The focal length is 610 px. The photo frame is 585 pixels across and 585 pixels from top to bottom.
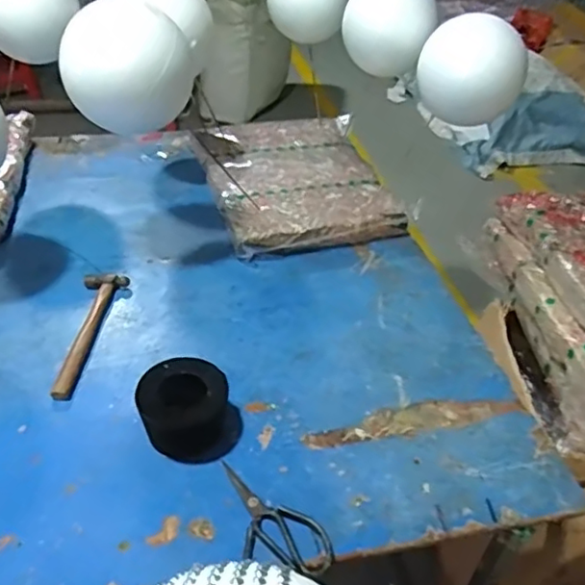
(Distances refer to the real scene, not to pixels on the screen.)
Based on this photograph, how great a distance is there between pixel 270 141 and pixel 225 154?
0.124m

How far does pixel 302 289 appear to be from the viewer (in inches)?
43.87

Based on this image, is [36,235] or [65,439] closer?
[65,439]

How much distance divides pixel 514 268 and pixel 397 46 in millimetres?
553

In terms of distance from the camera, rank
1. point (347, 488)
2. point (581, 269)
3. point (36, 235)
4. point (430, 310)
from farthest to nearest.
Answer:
1. point (36, 235)
2. point (430, 310)
3. point (581, 269)
4. point (347, 488)

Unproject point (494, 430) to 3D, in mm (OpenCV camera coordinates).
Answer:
(284, 195, 853)

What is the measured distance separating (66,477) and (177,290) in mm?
409

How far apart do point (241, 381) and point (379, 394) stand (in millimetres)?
209

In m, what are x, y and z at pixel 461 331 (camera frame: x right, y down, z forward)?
(0.285, 0.066, 1.023)

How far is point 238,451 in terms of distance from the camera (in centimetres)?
80.6

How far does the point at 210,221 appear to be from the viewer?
126.9cm

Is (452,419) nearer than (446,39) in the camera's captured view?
Yes

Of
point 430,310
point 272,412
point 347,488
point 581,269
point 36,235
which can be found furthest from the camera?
point 36,235

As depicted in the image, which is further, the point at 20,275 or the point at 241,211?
the point at 241,211

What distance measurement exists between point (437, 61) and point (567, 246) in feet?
1.437

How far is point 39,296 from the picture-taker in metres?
1.083

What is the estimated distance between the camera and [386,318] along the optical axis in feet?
3.440

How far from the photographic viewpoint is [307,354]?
0.974m

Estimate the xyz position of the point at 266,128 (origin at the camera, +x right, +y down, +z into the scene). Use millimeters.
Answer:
(-67, -417, 1539)

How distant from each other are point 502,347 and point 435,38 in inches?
23.56

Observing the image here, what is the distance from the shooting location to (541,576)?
106.5 centimetres

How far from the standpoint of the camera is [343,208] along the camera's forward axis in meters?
1.242

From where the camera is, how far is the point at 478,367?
37.35 inches
